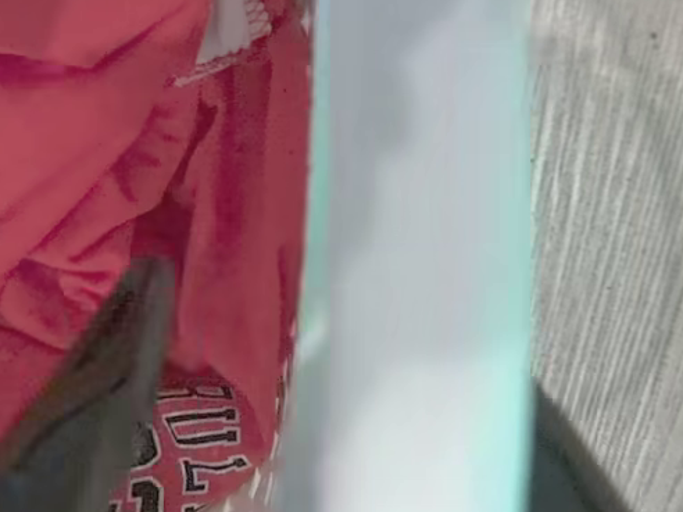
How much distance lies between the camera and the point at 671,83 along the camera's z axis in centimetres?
19.3

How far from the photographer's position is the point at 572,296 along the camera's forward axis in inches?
8.50

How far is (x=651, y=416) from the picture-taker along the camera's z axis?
0.740 ft

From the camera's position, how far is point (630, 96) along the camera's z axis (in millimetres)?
196

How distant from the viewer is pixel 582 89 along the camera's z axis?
0.644 feet
